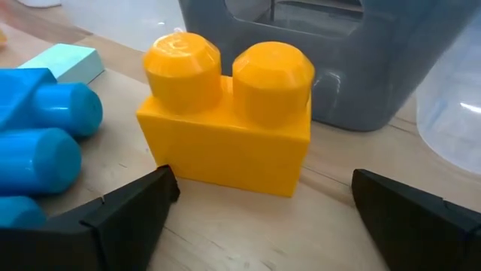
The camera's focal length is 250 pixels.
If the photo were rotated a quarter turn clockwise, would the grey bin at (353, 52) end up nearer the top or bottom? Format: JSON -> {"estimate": "bottom"}
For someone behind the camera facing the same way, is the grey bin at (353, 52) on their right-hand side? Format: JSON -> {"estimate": "yes"}
